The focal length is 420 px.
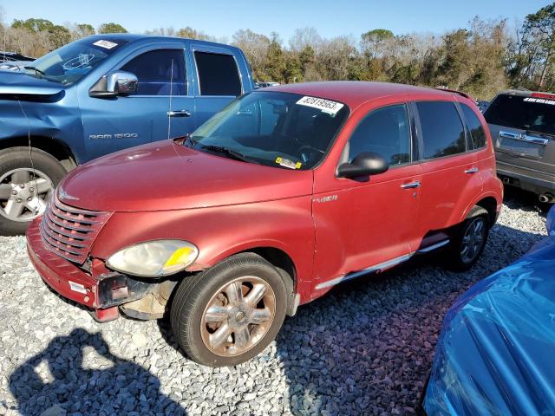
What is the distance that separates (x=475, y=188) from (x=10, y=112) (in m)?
4.41

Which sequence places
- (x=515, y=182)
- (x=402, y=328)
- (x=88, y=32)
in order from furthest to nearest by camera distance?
(x=88, y=32) > (x=515, y=182) > (x=402, y=328)

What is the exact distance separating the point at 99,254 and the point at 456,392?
1929 mm

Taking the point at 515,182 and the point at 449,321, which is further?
the point at 515,182

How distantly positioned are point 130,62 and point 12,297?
2734mm

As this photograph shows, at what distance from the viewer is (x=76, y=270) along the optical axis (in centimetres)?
248

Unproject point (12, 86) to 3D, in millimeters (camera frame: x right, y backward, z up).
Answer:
(-2394, -3838, 1101)

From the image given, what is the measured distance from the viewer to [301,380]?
9.05 ft

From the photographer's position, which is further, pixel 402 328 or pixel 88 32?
pixel 88 32

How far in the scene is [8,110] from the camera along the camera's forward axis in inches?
150

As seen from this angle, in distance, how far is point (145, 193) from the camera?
2.53m

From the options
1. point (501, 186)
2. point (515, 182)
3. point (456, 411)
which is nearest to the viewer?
point (456, 411)

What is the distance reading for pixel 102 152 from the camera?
4.52 meters

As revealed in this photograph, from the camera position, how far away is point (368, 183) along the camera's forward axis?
10.4 ft

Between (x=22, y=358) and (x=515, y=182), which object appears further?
(x=515, y=182)

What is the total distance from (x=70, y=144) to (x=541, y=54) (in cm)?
3521

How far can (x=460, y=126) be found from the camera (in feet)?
13.5

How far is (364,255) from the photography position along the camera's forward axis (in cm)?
333

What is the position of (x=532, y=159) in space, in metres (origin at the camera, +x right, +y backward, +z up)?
(3.96, -6.58, 0.75)

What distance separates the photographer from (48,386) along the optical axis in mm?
2496

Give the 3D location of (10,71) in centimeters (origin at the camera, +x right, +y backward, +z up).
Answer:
(-285, -454, 146)

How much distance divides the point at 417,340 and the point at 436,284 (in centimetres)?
109

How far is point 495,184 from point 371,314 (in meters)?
2.08
